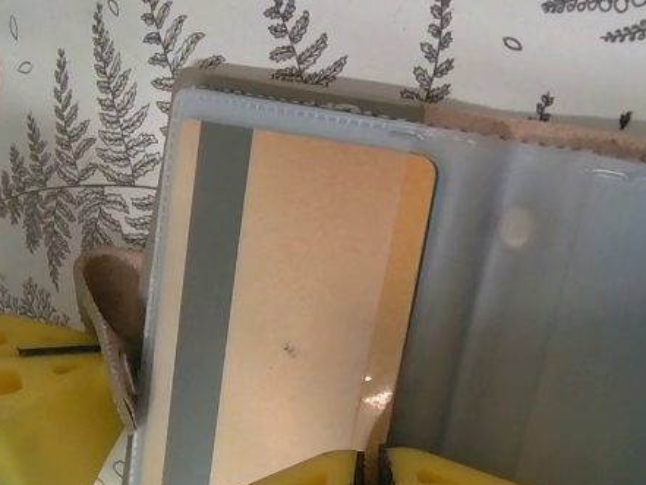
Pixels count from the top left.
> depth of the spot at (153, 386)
about 123 millimeters
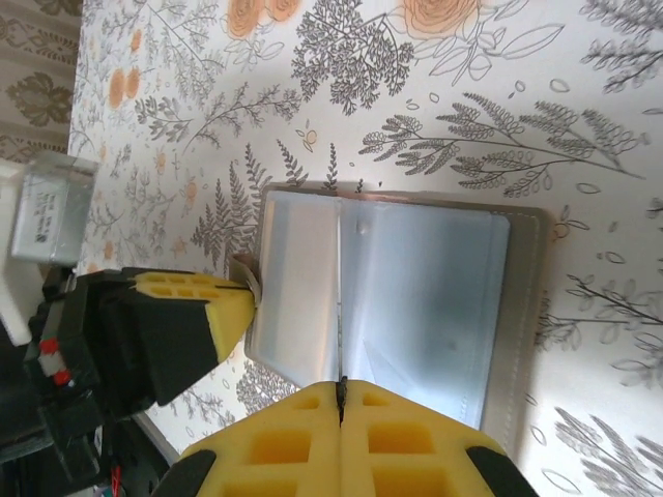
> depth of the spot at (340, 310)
about 186 millimeters
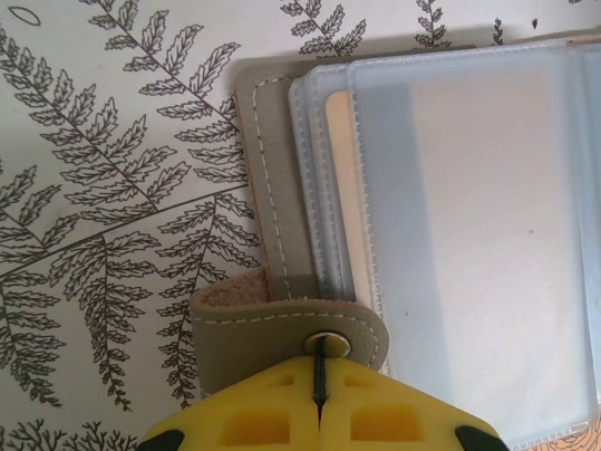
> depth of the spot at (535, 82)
about 99 millimeters
